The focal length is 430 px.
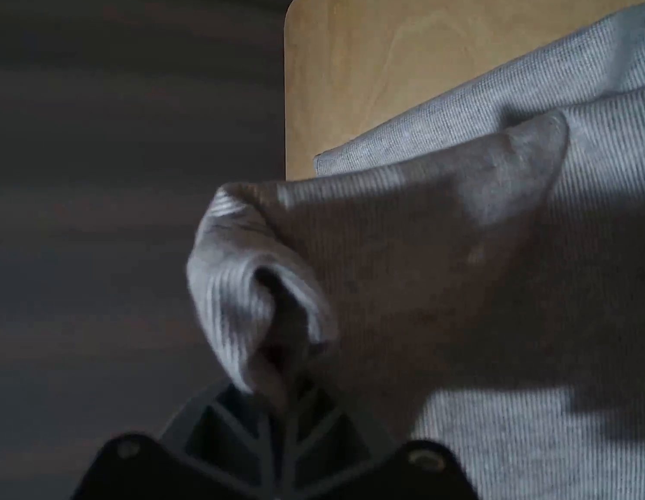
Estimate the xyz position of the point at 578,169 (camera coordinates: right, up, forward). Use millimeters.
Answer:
(75, 23, 121)

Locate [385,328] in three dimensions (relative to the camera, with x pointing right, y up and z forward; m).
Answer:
(0.019, -0.024, 0.129)

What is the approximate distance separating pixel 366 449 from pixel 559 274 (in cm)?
8.5

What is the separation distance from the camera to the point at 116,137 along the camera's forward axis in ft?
2.31

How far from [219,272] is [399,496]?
5.7 cm

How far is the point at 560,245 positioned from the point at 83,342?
756 mm

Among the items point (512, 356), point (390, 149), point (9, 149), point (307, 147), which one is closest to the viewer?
point (512, 356)

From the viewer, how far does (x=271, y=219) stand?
4.68 inches

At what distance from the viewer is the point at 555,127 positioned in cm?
12.6

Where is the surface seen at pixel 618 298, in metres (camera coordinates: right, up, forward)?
(0.083, -0.014, 0.115)

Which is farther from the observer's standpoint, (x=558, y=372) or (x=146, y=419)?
(x=146, y=419)

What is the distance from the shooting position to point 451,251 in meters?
0.13

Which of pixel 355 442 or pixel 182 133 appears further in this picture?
pixel 182 133

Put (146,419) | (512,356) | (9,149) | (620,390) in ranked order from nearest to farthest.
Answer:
1. (620,390)
2. (512,356)
3. (9,149)
4. (146,419)

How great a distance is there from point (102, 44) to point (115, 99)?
0.337 ft

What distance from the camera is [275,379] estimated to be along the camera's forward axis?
0.10 m

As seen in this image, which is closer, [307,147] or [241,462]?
[241,462]

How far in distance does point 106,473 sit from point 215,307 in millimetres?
40

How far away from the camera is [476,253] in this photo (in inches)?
5.21

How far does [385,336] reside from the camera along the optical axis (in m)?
0.13

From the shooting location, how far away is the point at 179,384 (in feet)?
2.56

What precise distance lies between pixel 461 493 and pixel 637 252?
86 mm

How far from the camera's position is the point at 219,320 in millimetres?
94
